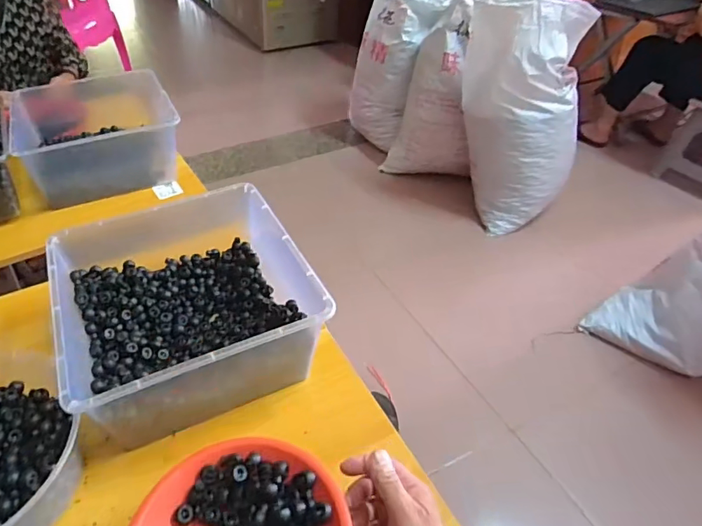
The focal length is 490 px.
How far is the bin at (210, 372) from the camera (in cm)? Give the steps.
Edges: (56, 376), (334, 302)
Real span ≈ 39.6 cm
Apparent span = √((334 - 56)² + (376 - 302)²) = 288 px
Depth = focal length × real span / apparent span = 490 × 39.6 / 288 = 67.4 cm
